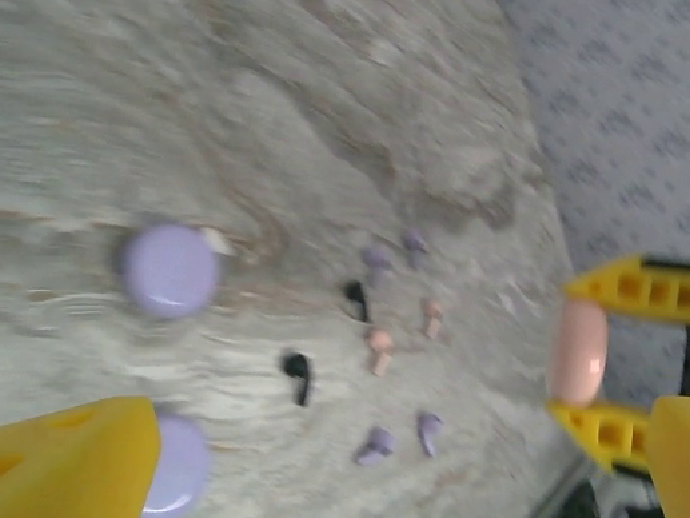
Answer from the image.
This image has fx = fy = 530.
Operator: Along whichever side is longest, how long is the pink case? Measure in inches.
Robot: About 2 inches, I think.
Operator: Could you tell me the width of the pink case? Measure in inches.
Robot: About 1 inch.
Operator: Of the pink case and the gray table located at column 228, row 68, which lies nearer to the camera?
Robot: The pink case is in front.
